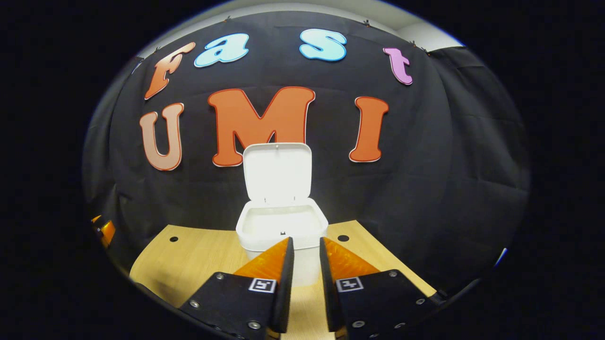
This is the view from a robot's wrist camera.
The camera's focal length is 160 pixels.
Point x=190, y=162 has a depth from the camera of 17.3 in.
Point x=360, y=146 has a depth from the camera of 21.4 in.
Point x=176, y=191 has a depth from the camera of 18.6 in.
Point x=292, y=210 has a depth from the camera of 17.0 in.
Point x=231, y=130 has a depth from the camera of 16.6 in.
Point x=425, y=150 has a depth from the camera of 20.4 in.
